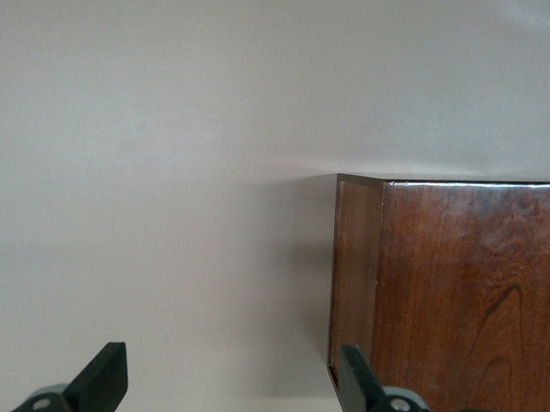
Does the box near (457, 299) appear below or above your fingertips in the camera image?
above
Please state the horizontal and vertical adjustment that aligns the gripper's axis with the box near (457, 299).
right by 238 mm, down by 40 mm
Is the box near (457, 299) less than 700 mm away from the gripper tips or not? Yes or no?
yes
